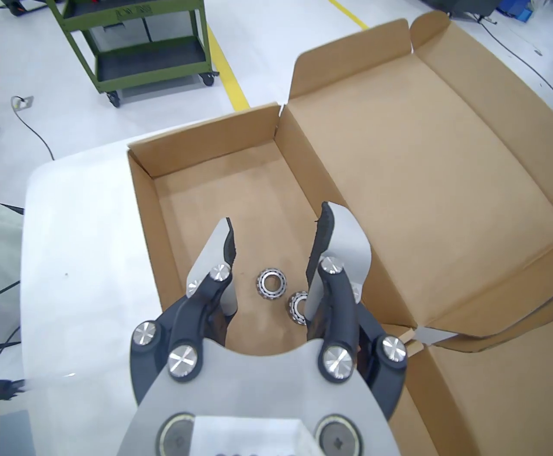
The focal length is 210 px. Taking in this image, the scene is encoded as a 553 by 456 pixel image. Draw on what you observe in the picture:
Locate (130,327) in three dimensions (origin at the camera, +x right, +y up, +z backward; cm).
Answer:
(-16.4, -12.7, -23.3)

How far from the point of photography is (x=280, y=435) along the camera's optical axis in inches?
1.70

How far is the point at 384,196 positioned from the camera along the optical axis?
0.725 feet

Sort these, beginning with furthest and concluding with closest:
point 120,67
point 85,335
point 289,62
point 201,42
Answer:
1. point 289,62
2. point 201,42
3. point 120,67
4. point 85,335

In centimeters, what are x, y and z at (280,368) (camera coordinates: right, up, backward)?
(0.3, -4.2, -5.7)

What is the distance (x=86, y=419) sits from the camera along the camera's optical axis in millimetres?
195

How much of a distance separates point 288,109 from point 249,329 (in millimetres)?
281

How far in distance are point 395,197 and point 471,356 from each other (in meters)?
0.157

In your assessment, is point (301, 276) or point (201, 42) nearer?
point (301, 276)

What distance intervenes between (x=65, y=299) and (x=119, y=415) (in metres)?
0.151

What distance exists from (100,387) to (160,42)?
66.07 inches

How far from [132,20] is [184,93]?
0.466 m

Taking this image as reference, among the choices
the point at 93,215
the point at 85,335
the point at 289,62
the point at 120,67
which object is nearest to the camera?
the point at 85,335

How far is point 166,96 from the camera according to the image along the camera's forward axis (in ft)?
3.940

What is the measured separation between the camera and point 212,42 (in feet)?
4.763

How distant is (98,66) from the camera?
107.8 centimetres

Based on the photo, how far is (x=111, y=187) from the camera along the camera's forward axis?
30.2 centimetres

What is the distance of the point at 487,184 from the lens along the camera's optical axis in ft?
0.678

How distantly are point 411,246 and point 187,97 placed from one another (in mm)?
1407

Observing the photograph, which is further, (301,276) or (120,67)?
(120,67)

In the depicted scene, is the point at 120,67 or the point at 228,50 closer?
the point at 120,67

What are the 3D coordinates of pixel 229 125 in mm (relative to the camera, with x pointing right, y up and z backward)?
(-56, 128, -278)

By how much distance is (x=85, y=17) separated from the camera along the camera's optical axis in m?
0.771
